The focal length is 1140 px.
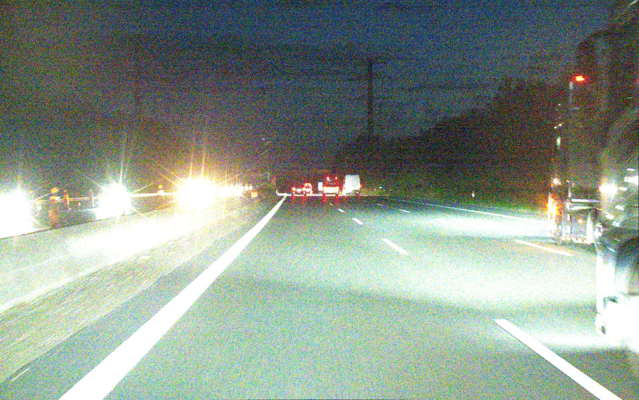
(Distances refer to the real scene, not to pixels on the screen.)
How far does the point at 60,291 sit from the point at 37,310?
7.43 ft

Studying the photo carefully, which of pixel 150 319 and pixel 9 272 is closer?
pixel 150 319

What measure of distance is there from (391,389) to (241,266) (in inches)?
463

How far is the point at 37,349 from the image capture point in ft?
33.3

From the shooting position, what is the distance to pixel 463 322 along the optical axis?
12359 mm

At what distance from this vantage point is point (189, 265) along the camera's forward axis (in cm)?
1999

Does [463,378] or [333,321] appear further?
[333,321]

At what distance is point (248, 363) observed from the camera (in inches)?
371

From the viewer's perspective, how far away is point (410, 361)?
9.65 m

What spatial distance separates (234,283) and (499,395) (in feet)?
29.8

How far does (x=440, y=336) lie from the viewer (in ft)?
37.0

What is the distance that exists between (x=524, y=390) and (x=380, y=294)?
6.97 m

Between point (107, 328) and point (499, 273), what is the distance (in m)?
9.00

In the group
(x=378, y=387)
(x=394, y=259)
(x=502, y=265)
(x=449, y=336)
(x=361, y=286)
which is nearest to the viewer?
(x=378, y=387)

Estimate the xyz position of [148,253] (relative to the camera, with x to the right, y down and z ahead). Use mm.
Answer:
(-3441, 1168, 23243)

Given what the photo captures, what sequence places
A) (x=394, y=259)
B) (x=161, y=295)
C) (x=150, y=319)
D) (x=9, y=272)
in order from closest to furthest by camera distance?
(x=150, y=319)
(x=9, y=272)
(x=161, y=295)
(x=394, y=259)

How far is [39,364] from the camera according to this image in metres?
9.27

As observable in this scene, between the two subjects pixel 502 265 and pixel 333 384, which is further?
pixel 502 265

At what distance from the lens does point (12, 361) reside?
374 inches

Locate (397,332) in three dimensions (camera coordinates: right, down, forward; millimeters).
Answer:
(809, 1365, 11508)

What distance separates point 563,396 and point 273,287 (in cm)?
826

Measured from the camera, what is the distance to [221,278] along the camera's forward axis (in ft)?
57.7

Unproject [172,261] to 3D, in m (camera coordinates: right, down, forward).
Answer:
(-2.65, 1.19, 20.88)
